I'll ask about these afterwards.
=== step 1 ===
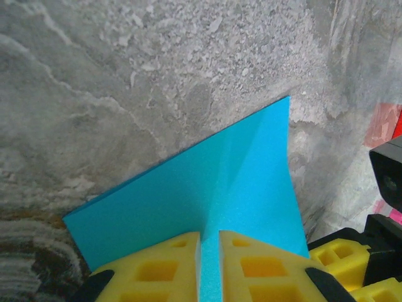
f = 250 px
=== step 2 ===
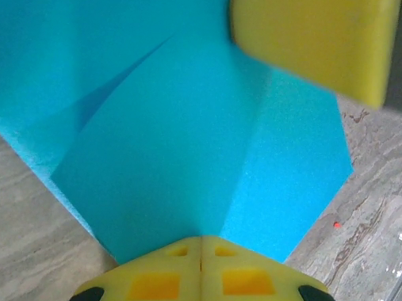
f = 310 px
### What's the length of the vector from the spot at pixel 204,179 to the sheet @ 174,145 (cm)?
1.6 cm

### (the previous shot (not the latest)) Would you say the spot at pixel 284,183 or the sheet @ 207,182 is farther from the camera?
the spot at pixel 284,183

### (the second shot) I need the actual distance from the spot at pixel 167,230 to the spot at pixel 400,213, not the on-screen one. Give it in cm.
17.6 cm

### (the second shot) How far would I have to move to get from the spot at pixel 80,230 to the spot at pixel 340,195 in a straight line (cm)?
11.7 cm

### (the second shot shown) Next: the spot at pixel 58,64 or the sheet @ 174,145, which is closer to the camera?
the spot at pixel 58,64

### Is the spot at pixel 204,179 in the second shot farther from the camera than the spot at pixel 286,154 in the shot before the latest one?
nope

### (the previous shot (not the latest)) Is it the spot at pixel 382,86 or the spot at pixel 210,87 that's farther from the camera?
the spot at pixel 382,86

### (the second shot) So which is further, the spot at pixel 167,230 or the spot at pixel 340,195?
the spot at pixel 340,195

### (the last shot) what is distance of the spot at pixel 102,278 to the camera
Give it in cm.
6.8 cm

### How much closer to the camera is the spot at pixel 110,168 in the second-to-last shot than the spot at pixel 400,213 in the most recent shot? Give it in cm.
13.6 cm

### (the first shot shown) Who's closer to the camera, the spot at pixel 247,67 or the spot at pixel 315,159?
the spot at pixel 247,67

